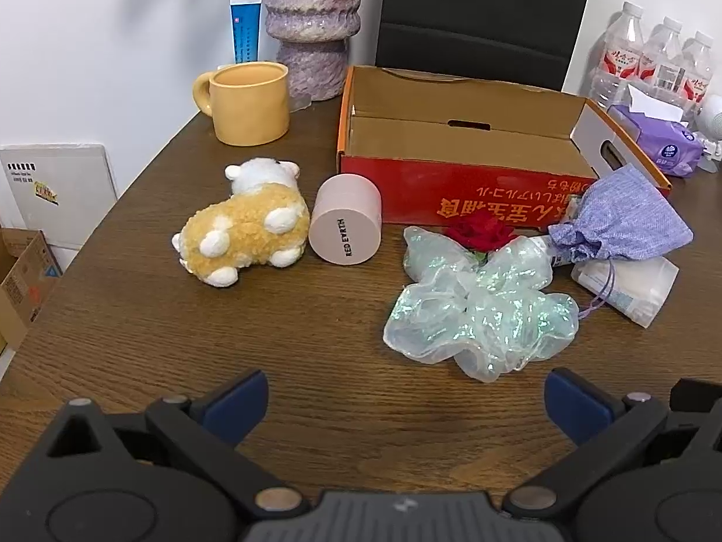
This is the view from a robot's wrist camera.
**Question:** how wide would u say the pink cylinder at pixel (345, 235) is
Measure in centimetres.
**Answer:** Approximately 5.1 centimetres.

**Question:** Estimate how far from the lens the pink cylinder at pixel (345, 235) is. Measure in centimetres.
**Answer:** Maybe 32.3 centimetres.

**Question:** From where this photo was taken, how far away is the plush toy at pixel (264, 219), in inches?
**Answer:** 11.7 inches.

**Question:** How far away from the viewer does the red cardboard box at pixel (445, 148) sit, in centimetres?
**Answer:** I'd say 50.2 centimetres.

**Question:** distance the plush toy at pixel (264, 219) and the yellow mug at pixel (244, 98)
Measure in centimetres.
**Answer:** ~21.1 centimetres

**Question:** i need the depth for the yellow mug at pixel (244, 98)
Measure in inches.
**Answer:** About 16.8 inches.

